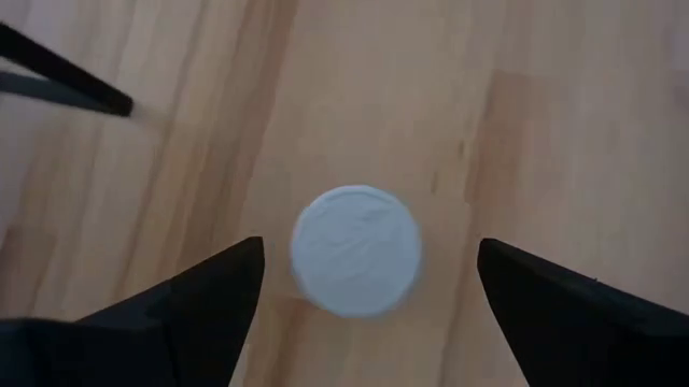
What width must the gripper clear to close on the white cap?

Roughly 38 millimeters.

